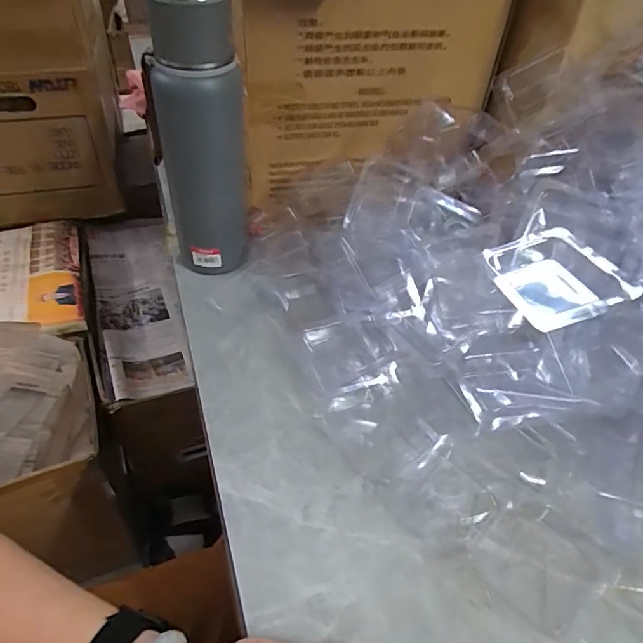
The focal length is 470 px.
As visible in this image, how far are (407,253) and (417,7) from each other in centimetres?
25.5

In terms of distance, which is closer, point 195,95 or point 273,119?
point 195,95

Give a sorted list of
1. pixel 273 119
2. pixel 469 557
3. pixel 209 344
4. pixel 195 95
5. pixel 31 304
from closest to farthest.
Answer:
1. pixel 469 557
2. pixel 195 95
3. pixel 209 344
4. pixel 273 119
5. pixel 31 304

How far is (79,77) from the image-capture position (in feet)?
3.035

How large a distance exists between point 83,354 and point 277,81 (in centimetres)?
68.2

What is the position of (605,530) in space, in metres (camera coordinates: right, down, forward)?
(0.225, 0.165, 0.381)

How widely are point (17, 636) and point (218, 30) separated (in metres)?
0.458

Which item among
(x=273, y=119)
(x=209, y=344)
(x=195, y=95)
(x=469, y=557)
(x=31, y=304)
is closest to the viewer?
(x=469, y=557)

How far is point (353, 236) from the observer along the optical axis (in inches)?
19.75

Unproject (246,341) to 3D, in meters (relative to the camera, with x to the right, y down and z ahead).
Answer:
(-0.078, 0.021, 0.489)

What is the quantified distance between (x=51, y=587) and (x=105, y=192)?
99.2 cm

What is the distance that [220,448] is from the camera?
402 millimetres

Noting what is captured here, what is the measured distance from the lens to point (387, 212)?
49.1cm

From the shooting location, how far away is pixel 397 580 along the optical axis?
1.104 feet

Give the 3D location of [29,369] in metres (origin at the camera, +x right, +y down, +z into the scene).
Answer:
(-0.521, 0.086, 0.821)

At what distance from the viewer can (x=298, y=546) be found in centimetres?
35.1

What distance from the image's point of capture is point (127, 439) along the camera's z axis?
2.940ft

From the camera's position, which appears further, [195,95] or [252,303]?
[252,303]

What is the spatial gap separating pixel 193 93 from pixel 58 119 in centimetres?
71.5

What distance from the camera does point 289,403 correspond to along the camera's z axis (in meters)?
0.438

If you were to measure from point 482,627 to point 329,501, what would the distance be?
132 mm

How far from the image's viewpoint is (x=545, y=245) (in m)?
0.381

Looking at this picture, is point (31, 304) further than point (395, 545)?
Yes
